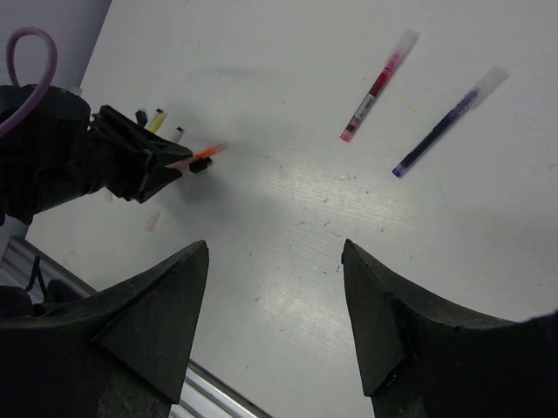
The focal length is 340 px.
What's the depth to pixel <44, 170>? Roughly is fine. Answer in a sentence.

Pixel <44, 170> is at a depth of 318 mm.

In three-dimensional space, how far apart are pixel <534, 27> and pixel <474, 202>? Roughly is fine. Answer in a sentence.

The straight-line distance between pixel <534, 27> and pixel <474, 202> is 180 mm.

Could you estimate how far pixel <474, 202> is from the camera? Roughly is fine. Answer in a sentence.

Pixel <474, 202> sits 325 mm from the camera.

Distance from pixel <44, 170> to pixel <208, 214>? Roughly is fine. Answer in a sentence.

The vector from pixel <208, 214> to pixel <44, 170> has a length of 202 mm.

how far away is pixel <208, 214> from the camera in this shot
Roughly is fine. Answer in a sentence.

The camera sees pixel <208, 214> at a depth of 474 mm.

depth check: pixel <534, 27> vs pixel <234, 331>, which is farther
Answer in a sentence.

When pixel <534, 27> and pixel <234, 331> are compared by camera distance, the farther is pixel <234, 331>.

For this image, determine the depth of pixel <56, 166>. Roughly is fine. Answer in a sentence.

From the look of it, pixel <56, 166> is 323 mm from the camera.

